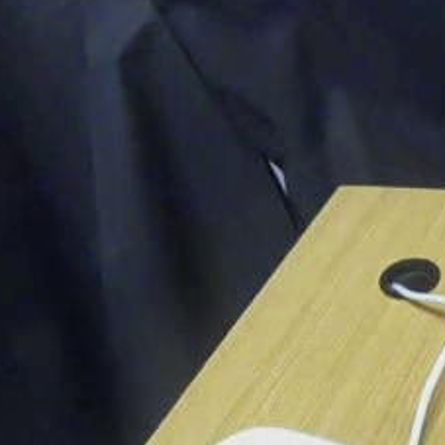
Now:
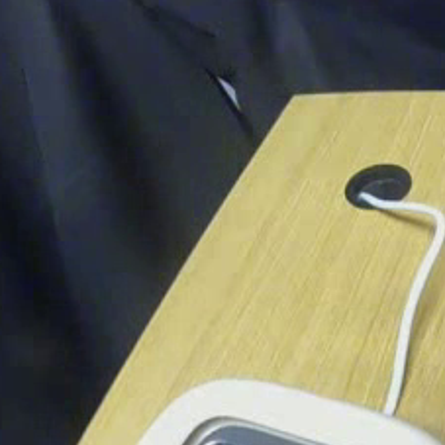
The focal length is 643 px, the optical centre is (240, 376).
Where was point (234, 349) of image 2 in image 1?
[266, 415]
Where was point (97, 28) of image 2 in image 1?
[164, 102]
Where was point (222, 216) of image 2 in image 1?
[265, 292]
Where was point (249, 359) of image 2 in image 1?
[282, 421]
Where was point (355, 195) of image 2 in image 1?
[388, 284]
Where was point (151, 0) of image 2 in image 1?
[218, 80]
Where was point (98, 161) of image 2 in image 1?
[152, 229]
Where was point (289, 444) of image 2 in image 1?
out of view
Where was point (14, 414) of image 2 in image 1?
out of view
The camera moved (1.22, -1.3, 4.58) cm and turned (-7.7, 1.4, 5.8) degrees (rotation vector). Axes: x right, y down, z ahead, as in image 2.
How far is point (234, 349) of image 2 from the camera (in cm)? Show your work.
Same point in image 1: (266, 415)
Lens distortion: too large to triangulate
Depth ≈ 45.9 cm
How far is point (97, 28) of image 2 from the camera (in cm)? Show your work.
Same point in image 1: (164, 102)
Lens distortion: too large to triangulate
Depth ≈ 69.9 cm
